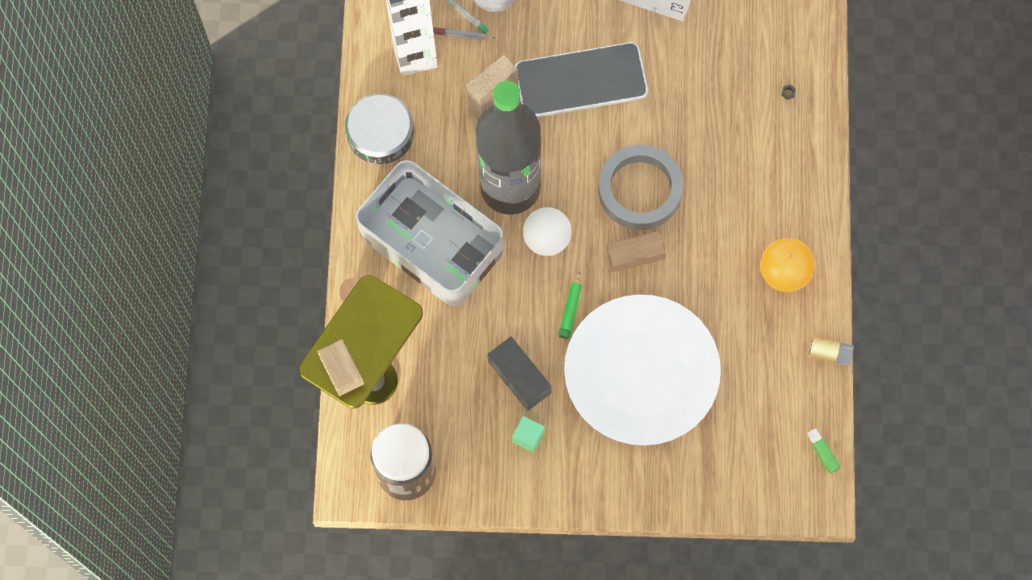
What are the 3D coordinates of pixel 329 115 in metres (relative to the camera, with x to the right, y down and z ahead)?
(-0.325, -0.304, 3.644)

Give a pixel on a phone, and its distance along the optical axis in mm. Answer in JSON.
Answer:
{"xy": [582, 80], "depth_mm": 2648}

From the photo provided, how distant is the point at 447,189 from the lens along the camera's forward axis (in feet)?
8.376

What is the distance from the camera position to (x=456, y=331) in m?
2.560

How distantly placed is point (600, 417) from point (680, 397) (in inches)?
4.03

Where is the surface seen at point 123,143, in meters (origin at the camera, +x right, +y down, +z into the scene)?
(-0.555, -0.207, 2.959)

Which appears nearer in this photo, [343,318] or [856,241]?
[343,318]

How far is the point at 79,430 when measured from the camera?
2.732 metres

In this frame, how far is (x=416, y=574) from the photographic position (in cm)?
340.3

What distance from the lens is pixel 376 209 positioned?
102.37 inches

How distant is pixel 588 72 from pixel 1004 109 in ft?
4.066

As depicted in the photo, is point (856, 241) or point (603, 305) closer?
point (603, 305)

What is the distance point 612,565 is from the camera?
340.4 cm

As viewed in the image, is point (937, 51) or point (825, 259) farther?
point (937, 51)

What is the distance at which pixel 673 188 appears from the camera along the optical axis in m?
2.586

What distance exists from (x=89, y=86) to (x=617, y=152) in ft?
2.308

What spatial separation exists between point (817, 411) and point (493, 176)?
484 millimetres

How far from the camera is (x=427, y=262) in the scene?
8.477 ft
